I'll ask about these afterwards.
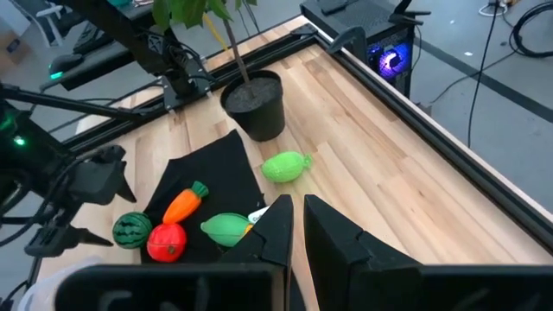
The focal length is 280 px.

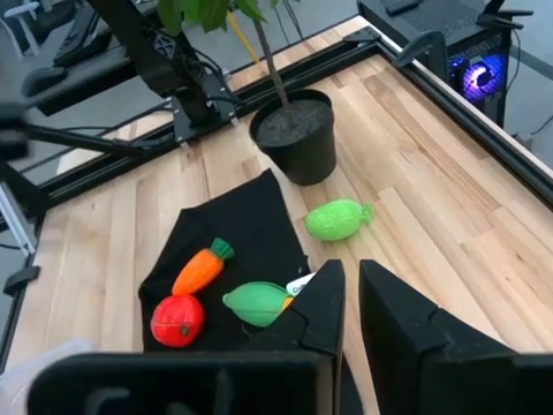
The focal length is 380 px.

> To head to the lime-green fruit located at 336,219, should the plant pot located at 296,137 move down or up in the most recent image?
down
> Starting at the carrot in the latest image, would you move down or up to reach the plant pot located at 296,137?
up
